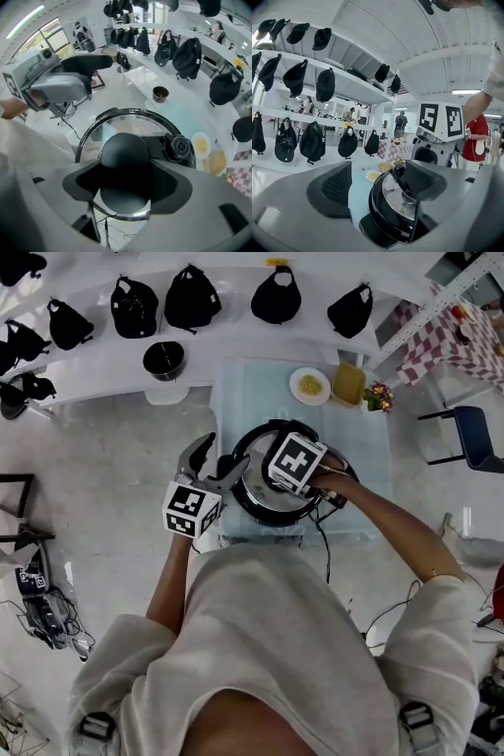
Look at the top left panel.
[request] Tell me by how much point (179, 96) is farther from the camera than point (176, 118).
[reply] About 0.059m further away.
[request] I'd like the distance from the camera to point (81, 106).
[reply] 1.361m.
[request] Which is the more faraway one, point (122, 104) or point (172, 101)?
[reply] My answer is point (122, 104).
[request] Checking: how far is point (185, 72) from my camera right now?
[reply] Looks like 0.315m.
